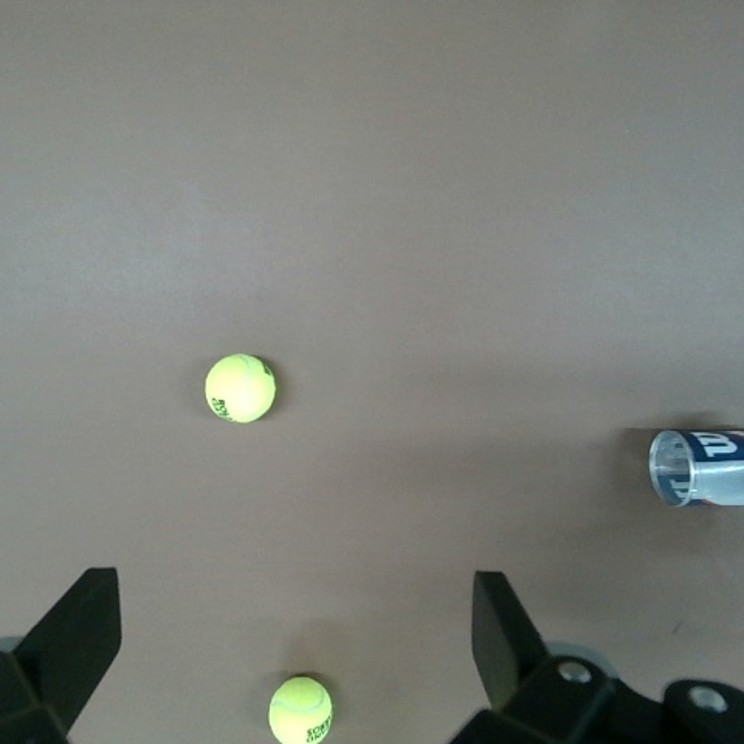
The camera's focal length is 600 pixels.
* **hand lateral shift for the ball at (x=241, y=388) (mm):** left: 79
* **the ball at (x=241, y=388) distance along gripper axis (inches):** 16
